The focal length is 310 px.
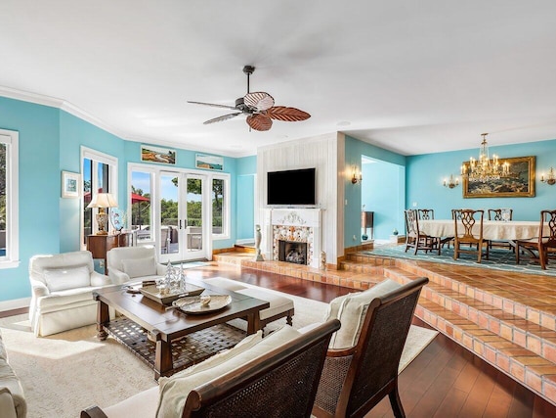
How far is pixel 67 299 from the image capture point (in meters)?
3.35

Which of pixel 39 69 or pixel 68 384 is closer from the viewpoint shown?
pixel 68 384

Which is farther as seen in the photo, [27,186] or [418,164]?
[418,164]

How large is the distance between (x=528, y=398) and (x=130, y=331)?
344cm

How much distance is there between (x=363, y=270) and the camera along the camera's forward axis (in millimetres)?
5965

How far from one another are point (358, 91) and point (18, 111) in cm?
446

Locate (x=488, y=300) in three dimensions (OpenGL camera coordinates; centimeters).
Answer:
(244, -106, -368)

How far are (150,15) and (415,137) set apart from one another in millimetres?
5636

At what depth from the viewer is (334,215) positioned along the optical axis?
243 inches

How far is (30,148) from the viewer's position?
421cm

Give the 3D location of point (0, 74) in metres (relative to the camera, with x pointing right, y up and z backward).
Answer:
(-3.15, 1.52, -3.53)

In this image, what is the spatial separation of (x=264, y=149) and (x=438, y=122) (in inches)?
143

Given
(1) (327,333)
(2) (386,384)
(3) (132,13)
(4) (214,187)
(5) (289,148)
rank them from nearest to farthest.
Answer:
(1) (327,333)
(2) (386,384)
(3) (132,13)
(5) (289,148)
(4) (214,187)

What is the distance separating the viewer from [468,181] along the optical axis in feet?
25.5

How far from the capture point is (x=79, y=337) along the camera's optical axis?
10.6 ft

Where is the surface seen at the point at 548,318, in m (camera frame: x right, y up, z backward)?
(2.52, -1.02, -2.97)

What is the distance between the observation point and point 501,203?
7430 mm

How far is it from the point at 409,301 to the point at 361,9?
81.9 inches

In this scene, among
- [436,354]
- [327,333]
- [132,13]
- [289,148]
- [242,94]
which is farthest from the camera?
[289,148]

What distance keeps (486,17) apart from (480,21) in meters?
0.05

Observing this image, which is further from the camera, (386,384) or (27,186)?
(27,186)

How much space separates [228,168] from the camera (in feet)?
28.2

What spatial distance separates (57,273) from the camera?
3.58 metres
